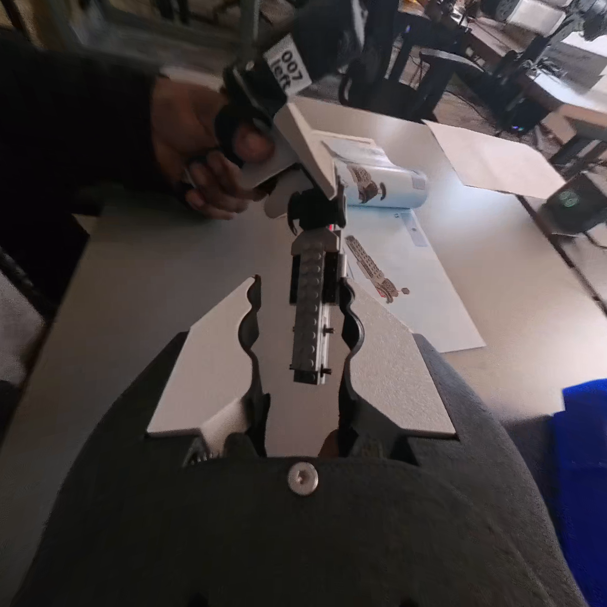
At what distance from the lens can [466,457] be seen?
58 millimetres

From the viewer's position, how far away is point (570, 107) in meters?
0.814

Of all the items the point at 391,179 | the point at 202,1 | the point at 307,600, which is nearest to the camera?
the point at 307,600

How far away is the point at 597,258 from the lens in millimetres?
392

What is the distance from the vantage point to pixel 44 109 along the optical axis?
194 mm

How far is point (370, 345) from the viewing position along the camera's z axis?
89 mm

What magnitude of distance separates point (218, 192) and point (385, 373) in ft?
0.670

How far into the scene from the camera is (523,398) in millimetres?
235

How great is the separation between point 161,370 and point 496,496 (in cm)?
8.8

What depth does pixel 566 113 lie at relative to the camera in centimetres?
82.8

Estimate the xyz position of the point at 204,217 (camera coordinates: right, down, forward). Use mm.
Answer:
(-101, -88, 260)

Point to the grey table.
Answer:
(137,295)

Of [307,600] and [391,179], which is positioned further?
[391,179]

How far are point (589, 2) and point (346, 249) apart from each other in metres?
1.272

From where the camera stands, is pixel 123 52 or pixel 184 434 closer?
pixel 184 434

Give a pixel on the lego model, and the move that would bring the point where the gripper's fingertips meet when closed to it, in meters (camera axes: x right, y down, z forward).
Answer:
[310, 321], offset (0.006, 0.025, -0.006)

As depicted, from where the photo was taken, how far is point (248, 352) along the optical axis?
100 millimetres

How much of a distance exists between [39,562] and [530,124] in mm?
1521

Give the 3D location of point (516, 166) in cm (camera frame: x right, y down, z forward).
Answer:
(41.7, -26.8, 49.9)
